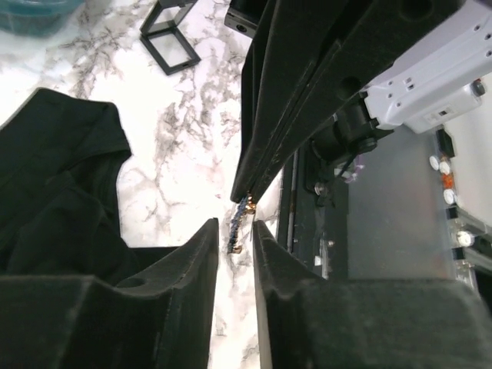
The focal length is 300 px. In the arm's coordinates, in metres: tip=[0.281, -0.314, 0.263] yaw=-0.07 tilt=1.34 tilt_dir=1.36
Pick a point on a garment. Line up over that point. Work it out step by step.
Garment: at (65, 149)
Where the gripper would land: (133, 280)
Offset right in the picture ≈ -0.097 m
Offset up in the picture ≈ 0.132 m
Picture right, in the arm's axes = (cos(yaw), sin(yaw)) = (cos(-0.07), sin(-0.07)) = (0.998, -0.070)
Picture up, in the arm's axes = (-sin(yaw), cos(yaw)) = (0.070, 0.998)
Move = offset right × picture right + offset up × picture up = -0.097 × (0.998, -0.070) + 0.132 × (0.070, 0.998) = (-0.088, 0.139) m
Target = tip + move = (0.281, -0.314) + (-0.088, 0.139) = (0.193, -0.175) m
Length of the move = √((-0.088)² + 0.139²) = 0.165 m
Lined up to begin with (within 0.02 m)? 0.165 ≥ 0.02, so no
